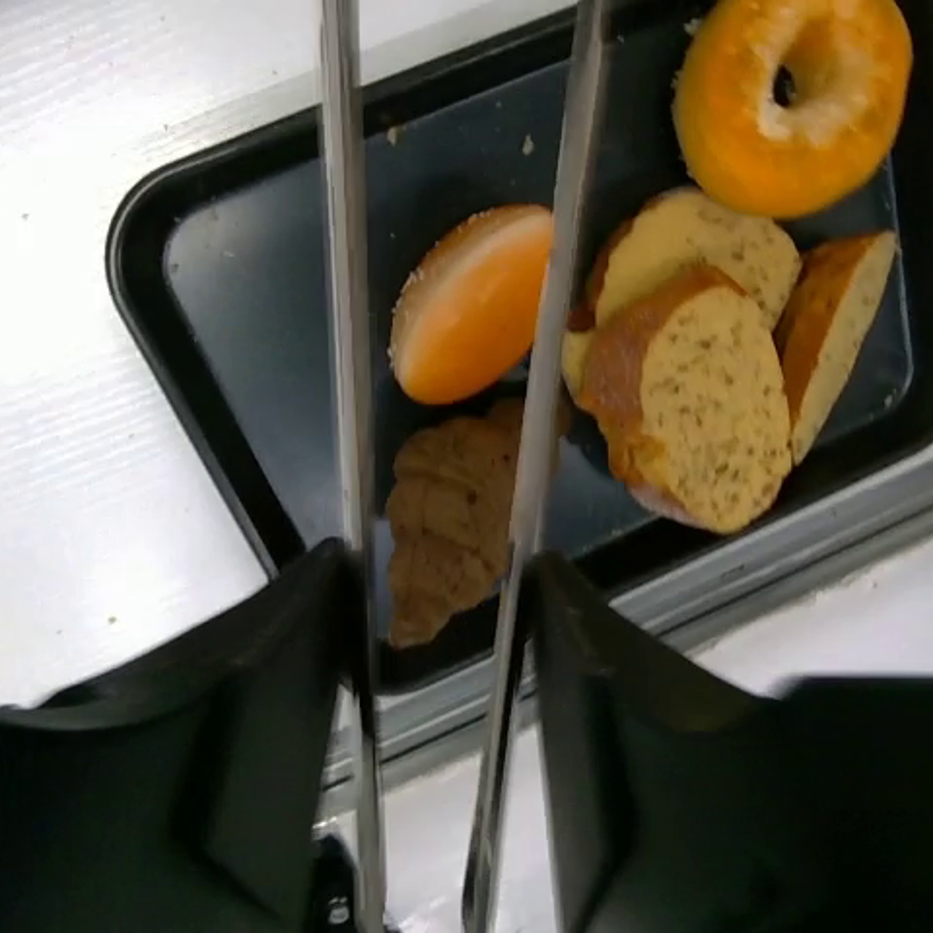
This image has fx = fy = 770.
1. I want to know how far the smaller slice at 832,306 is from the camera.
31.1cm
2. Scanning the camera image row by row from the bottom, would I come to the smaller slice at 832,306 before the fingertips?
no
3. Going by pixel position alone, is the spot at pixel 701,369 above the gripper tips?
yes
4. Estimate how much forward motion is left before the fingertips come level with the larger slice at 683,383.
13.8cm
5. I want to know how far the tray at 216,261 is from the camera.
28.8cm
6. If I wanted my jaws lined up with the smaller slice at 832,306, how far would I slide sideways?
15.4cm right
